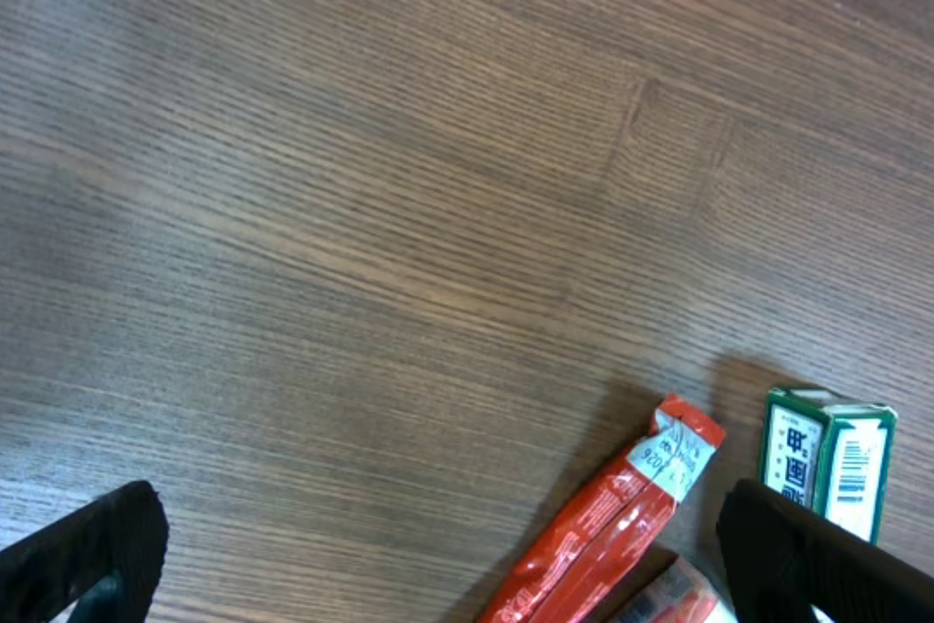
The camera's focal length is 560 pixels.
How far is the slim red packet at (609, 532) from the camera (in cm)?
18.9
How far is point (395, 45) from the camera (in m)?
0.178
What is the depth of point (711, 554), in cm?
22.1
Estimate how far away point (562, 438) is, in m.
0.204
